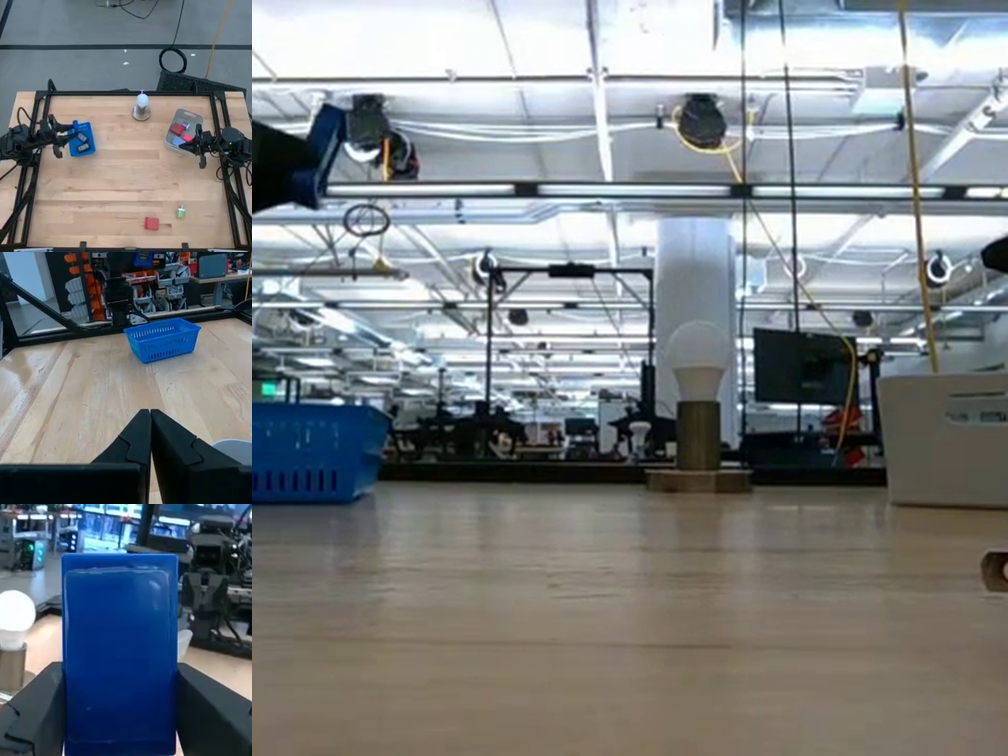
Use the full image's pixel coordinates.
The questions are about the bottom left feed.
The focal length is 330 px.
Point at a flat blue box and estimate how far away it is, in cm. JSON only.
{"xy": [121, 654], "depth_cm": 9.7}
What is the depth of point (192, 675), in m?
0.095
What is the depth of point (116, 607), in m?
0.096
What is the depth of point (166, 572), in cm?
9.7
